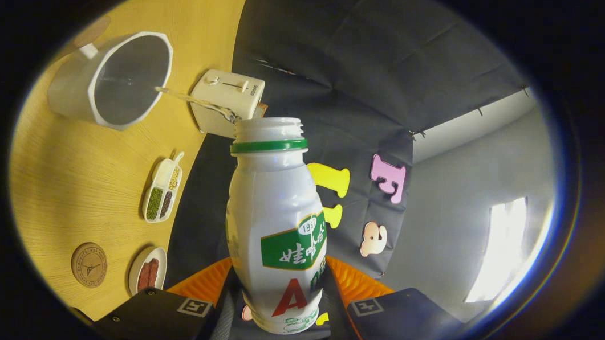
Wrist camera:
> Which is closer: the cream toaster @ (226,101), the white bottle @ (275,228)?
The white bottle.
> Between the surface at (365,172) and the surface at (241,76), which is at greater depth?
The surface at (365,172).
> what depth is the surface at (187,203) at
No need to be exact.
67cm.
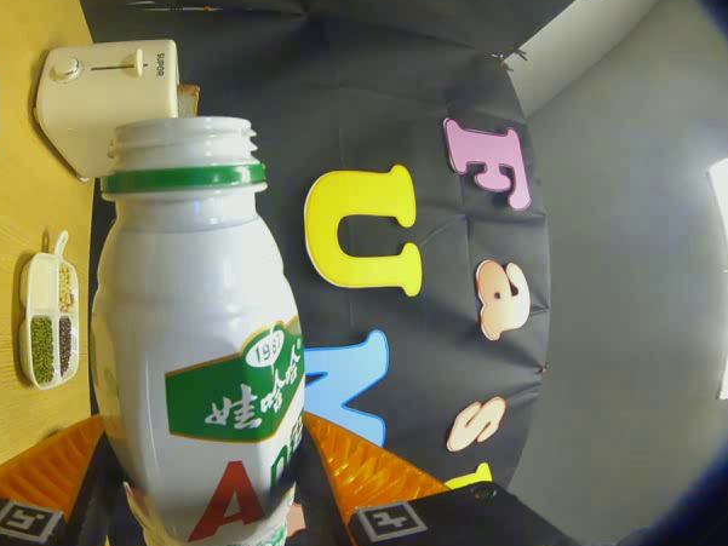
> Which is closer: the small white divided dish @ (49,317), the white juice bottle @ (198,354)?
The white juice bottle.
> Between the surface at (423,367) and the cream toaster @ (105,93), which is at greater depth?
The surface at (423,367).
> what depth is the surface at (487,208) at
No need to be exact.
123cm.
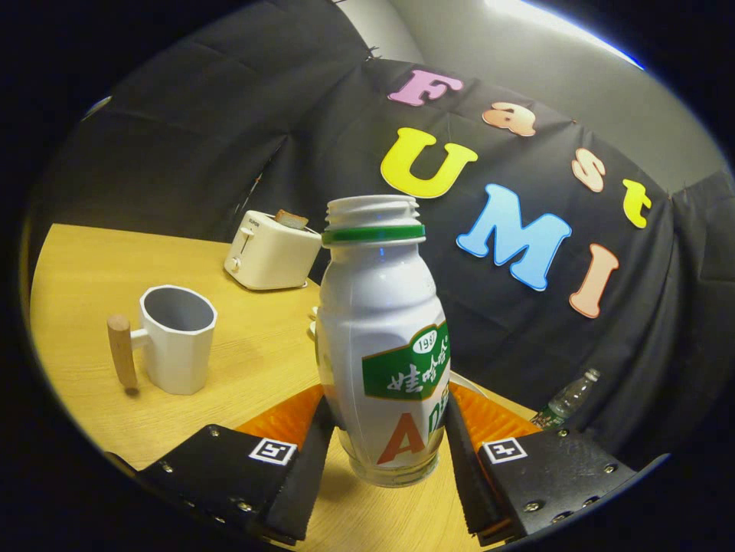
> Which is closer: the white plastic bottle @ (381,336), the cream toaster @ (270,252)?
The white plastic bottle.
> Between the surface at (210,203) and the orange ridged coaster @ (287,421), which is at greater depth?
The surface at (210,203).
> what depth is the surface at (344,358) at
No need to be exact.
8cm.
